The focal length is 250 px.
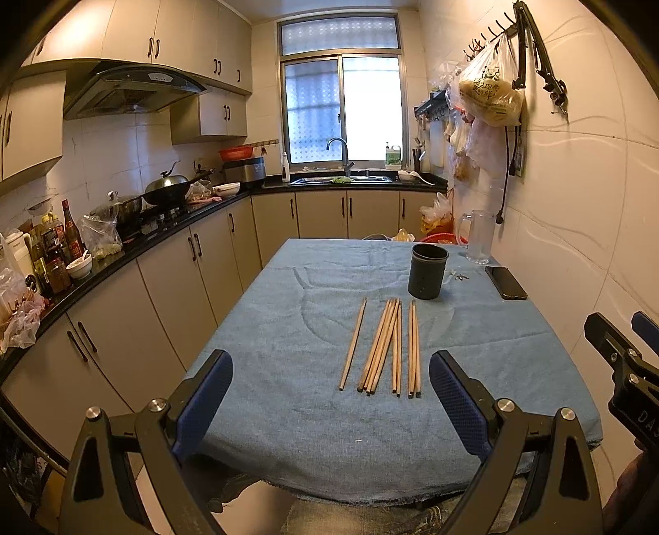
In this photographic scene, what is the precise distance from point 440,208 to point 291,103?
68.81 inches

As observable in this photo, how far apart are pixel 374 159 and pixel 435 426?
230.0cm

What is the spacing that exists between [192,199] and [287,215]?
0.710 metres

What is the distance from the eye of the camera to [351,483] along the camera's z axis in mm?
213

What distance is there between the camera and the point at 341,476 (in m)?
0.222

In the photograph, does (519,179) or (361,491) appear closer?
(361,491)

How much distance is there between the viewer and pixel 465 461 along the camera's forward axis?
8.46 inches

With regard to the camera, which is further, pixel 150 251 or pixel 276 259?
pixel 150 251

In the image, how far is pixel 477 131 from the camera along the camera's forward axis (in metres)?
0.709

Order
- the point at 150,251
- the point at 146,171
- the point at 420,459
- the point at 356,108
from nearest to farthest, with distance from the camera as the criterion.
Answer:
the point at 420,459, the point at 150,251, the point at 146,171, the point at 356,108

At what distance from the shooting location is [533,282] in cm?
61.1

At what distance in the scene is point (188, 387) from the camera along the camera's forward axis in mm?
85

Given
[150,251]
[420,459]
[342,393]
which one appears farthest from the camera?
[150,251]

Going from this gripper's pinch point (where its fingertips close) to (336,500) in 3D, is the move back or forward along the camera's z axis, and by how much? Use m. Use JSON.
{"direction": "forward", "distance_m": 0.066}

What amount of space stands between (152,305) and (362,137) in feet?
6.955

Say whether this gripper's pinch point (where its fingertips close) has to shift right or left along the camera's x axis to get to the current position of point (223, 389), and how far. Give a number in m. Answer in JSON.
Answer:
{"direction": "left", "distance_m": 0.050}

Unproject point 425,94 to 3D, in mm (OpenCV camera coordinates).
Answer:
(861, -1680, 1665)

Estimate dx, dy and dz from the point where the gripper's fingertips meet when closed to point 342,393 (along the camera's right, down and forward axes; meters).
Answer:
(0.019, 0.120, 0.198)

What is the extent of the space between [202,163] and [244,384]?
85.04 inches

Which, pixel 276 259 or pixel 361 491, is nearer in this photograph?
pixel 361 491

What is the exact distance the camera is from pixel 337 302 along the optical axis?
0.530 meters

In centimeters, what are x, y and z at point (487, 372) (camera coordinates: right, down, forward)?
(25.5, 14.4, 33.1)

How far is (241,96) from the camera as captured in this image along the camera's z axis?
1.763 meters

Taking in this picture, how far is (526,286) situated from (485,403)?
83.2cm

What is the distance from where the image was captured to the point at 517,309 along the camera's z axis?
0.464m

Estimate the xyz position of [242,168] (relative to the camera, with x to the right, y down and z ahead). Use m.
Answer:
(-0.631, -0.830, 1.639)

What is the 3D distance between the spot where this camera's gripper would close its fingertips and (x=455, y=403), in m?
0.070
